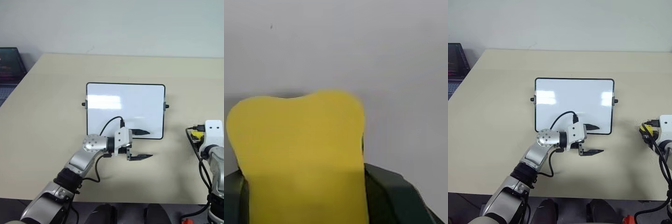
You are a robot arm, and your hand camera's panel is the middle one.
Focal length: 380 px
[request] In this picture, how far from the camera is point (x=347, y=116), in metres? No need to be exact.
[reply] 0.10 m.
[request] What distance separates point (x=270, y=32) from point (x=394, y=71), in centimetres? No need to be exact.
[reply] 5 cm.
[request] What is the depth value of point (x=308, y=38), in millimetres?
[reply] 142 mm.
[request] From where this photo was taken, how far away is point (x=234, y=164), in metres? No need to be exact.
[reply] 0.11 m.
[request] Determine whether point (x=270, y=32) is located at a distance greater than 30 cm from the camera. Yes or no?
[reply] No.
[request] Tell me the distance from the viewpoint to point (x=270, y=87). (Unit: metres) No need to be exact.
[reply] 0.13 m.
